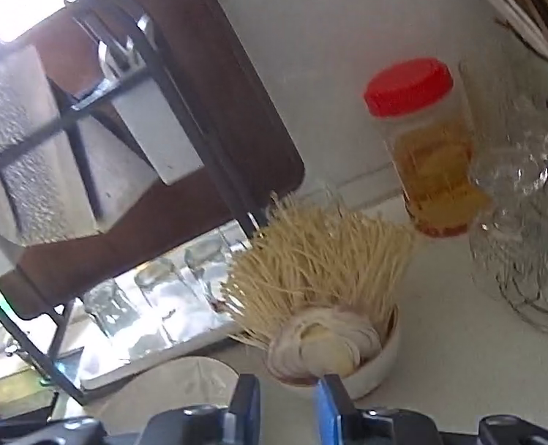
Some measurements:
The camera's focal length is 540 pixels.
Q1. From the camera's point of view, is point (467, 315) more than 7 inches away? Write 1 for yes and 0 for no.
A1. 1

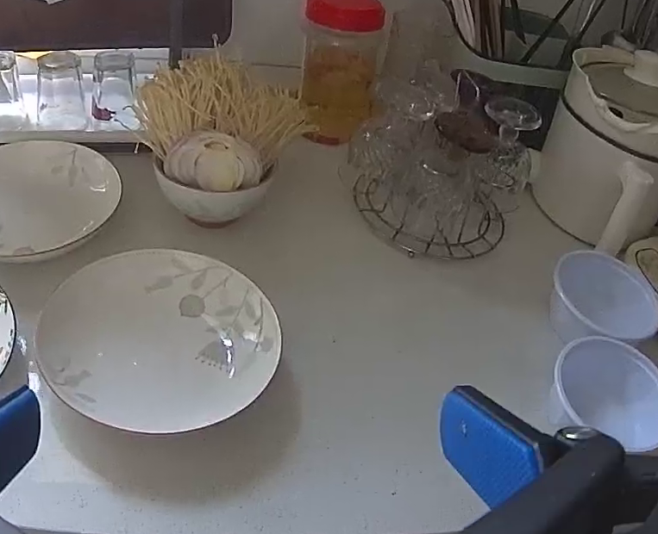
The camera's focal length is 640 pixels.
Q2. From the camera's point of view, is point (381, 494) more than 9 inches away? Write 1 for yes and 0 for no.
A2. 1

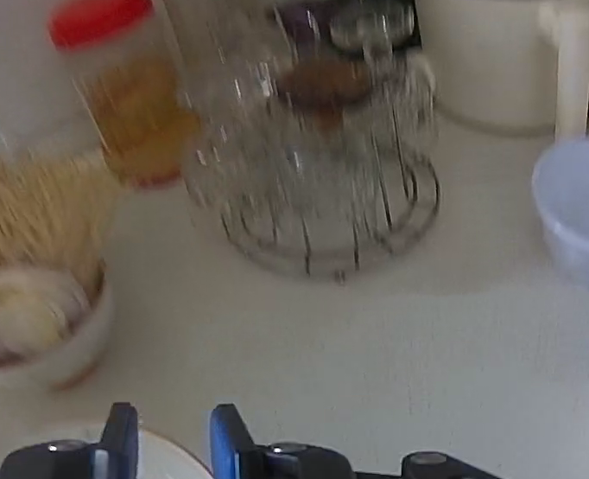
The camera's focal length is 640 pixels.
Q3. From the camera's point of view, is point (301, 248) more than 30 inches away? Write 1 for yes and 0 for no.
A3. 0

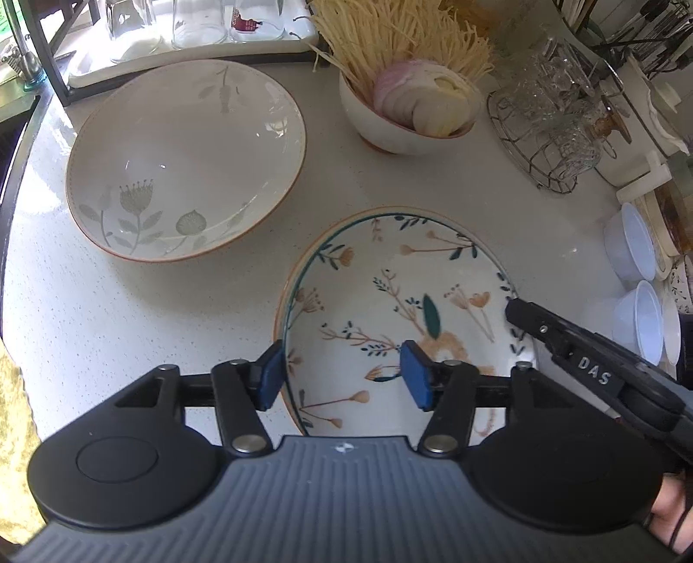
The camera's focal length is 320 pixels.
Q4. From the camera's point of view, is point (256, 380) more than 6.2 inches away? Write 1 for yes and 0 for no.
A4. 0

